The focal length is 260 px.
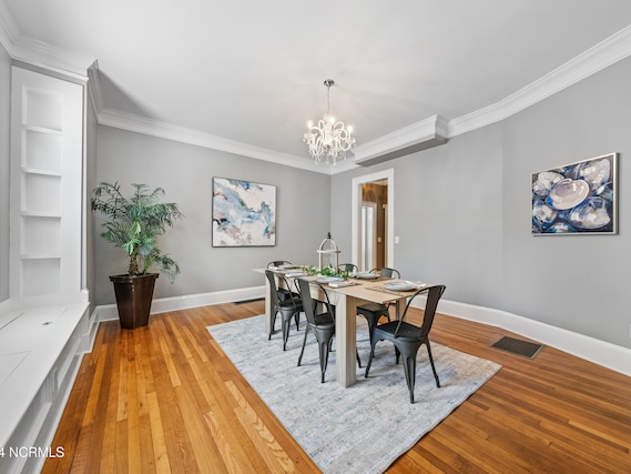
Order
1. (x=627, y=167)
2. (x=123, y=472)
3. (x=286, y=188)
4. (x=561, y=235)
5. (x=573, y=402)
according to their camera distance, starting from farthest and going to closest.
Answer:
(x=286, y=188)
(x=561, y=235)
(x=627, y=167)
(x=573, y=402)
(x=123, y=472)

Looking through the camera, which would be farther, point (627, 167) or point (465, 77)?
point (465, 77)

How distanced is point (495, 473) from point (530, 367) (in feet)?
4.79

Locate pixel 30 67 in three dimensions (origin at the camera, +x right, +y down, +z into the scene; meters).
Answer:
(-2.55, -1.52, 2.39)

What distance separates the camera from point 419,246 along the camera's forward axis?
430 centimetres

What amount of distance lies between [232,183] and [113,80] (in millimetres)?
2034

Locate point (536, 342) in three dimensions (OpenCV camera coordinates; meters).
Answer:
(2.44, 1.16, 2.87)

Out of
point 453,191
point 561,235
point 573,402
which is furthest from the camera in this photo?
point 453,191

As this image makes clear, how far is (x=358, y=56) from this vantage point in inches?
94.7

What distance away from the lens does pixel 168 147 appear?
4.08 metres

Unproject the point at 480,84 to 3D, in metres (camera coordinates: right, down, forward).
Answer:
(1.84, -1.69, 2.90)

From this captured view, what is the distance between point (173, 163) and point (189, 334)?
8.51 ft

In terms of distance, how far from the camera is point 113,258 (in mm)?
3658

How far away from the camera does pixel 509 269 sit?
325 centimetres

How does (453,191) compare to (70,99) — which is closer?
(70,99)

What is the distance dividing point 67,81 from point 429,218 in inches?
184

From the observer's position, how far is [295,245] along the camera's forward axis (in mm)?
5519

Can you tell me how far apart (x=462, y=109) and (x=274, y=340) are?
376 cm

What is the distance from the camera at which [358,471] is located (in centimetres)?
135

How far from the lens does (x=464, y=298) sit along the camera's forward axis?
3.74 m

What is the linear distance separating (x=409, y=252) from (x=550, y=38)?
299cm

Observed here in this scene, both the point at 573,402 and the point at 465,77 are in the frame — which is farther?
the point at 465,77

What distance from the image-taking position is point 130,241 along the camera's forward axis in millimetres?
3228
